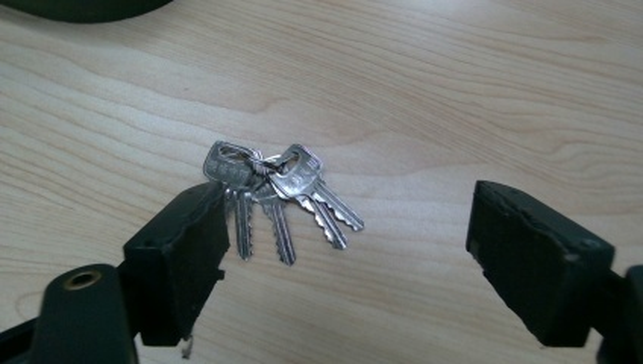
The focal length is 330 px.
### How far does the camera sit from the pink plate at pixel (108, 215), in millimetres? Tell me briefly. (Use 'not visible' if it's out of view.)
not visible

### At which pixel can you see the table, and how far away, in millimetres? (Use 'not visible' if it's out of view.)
(470, 91), 177 millimetres

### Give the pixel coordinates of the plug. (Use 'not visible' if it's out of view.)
not visible

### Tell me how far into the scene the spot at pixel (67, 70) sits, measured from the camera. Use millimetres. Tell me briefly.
In camera coordinates, the spot at pixel (67, 70) has a depth of 167 millimetres.

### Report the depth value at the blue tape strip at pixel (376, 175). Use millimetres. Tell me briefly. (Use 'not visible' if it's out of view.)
not visible

